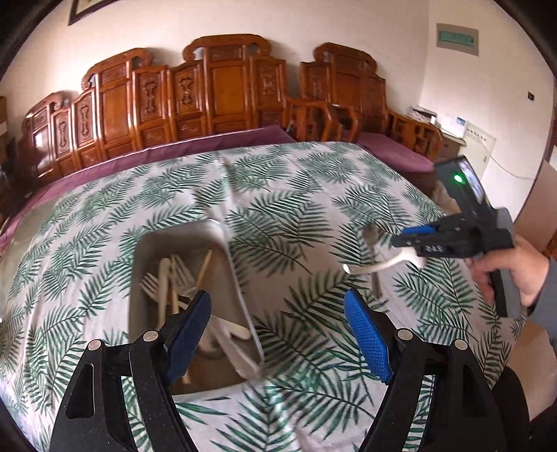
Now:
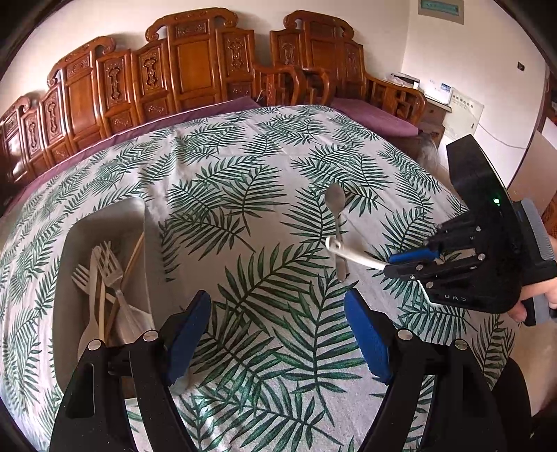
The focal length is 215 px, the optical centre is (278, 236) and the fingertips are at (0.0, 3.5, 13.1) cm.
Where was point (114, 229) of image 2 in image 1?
[183, 245]
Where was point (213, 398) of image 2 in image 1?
[283, 387]
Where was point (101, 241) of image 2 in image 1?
[169, 254]
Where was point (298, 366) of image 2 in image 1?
[347, 360]
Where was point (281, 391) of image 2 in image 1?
[335, 379]
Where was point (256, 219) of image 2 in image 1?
[310, 248]
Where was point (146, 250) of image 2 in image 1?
[225, 268]
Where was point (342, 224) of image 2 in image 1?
[376, 255]
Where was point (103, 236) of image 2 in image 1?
[170, 250]
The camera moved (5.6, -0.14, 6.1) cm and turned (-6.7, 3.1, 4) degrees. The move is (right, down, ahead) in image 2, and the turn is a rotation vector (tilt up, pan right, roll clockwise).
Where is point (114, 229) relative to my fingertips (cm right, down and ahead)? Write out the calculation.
Match in image 1: (183, 245)
Lens distortion: too large to triangulate
Depth by eye ~ 21.1 cm
Right of the camera ~ -20.5 cm
Down from the camera ~ -0.9 cm
Offset = (right, down, depth) - fingertips = (-20.5, -0.9, 21.1) - (0.0, 3.5, 13.1) = (-20.5, -4.4, 8.0) cm
Between the fingers? no
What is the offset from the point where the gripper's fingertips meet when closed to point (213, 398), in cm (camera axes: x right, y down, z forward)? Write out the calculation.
Match in image 1: (283, 387)
Lens distortion: too large to triangulate
Depth by eye ~ 12.8 cm
Right of the camera ~ -5.2 cm
Down from the camera ~ 12.9 cm
Offset = (right, down, depth) - fingertips = (-5.2, 12.9, 12.8) - (0.0, 3.5, 13.1) = (-5.2, 9.4, -0.3) cm
Between the fingers? no
